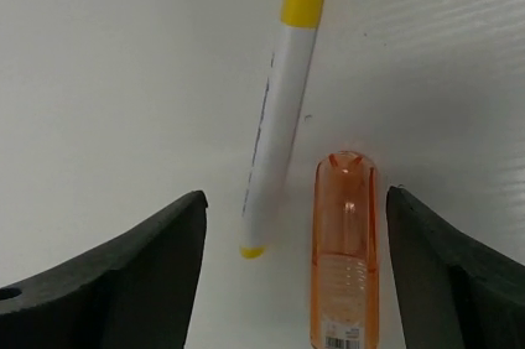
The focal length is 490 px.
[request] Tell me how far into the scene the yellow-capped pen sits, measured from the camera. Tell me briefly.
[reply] Maybe 17.6cm.
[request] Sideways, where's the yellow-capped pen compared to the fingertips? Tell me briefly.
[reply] 0.5cm left, approximately.
